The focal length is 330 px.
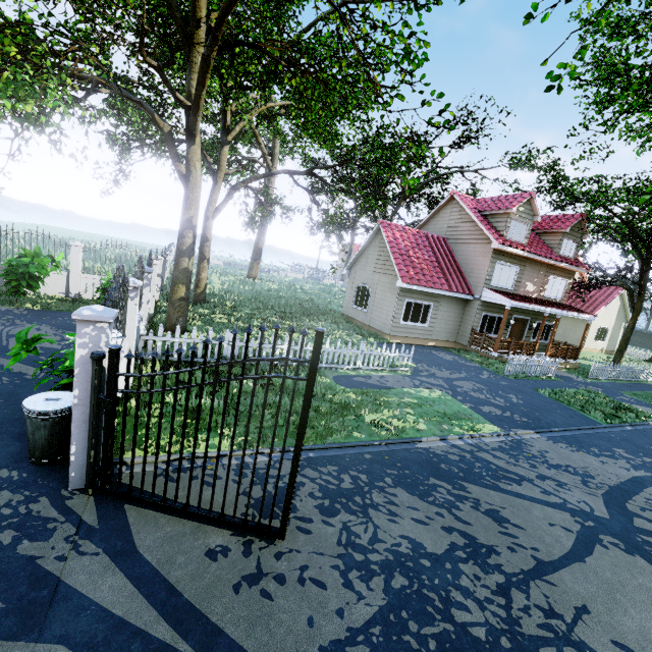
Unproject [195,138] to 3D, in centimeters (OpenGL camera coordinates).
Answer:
(-436, 626, -1085)

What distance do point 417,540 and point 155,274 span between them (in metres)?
12.8

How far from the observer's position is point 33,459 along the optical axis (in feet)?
16.0

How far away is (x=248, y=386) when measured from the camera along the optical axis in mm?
9016

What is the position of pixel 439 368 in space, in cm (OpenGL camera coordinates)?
(507, -189, -1456)

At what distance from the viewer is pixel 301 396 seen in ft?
28.1

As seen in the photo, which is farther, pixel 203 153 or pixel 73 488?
pixel 203 153

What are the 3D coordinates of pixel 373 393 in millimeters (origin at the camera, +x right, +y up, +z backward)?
(1487, -2127, -10234)

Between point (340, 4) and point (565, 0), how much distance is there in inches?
1264

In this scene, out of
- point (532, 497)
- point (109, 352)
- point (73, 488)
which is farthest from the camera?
point (532, 497)

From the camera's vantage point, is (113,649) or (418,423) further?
(418,423)

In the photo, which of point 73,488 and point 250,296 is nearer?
point 73,488

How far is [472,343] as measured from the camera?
19.2 metres

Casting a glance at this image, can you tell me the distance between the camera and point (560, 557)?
16.5 feet

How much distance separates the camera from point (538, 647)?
3654mm

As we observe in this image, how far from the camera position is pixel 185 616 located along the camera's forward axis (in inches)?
130

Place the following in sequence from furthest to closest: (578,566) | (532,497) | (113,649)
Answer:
(532,497) > (578,566) > (113,649)

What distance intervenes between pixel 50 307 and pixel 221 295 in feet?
28.3

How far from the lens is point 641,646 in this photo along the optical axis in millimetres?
3891

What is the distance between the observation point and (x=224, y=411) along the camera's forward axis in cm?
414

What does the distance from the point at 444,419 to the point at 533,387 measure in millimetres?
7701

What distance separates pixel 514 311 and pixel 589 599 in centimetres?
1845

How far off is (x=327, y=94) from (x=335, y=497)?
41.2 ft
